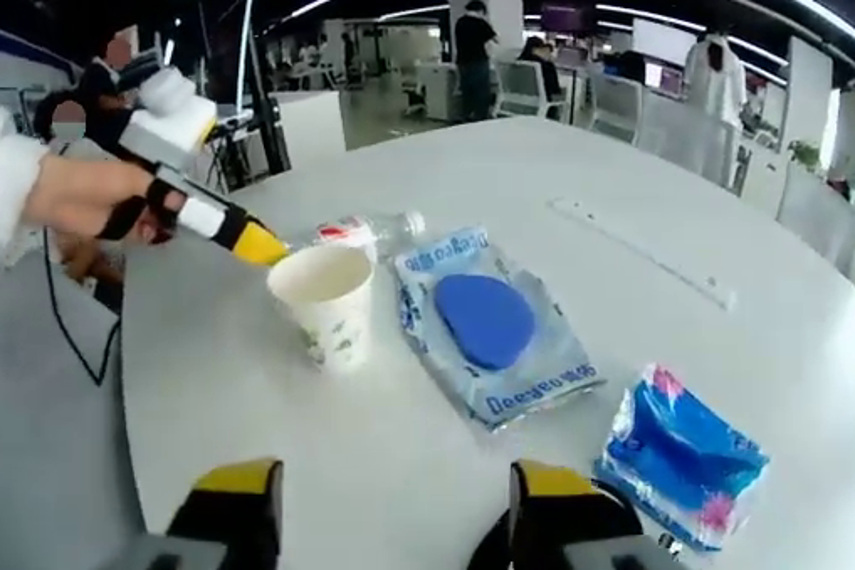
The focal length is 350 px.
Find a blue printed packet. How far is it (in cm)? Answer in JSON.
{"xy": [553, 369], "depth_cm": 24.2}
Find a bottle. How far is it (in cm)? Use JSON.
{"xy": [382, 234], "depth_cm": 34.6}
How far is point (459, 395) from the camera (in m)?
0.235
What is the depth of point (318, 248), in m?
0.261
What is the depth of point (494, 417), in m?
0.209
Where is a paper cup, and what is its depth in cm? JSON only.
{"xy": [321, 285], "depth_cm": 26.6}
